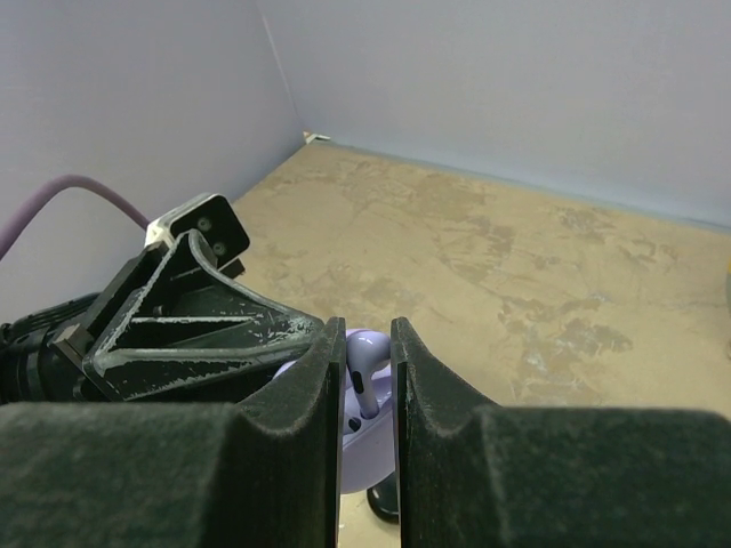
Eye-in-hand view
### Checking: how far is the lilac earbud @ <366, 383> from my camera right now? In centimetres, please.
14.4 cm

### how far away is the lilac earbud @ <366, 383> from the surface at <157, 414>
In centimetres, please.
11.2 cm

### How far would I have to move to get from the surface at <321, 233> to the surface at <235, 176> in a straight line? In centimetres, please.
24.8 cm

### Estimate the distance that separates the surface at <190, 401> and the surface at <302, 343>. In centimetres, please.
5.6 cm

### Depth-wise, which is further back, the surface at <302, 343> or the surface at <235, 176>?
the surface at <235, 176>

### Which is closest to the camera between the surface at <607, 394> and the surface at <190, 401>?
the surface at <190, 401>

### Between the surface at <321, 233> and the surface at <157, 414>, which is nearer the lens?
the surface at <157, 414>

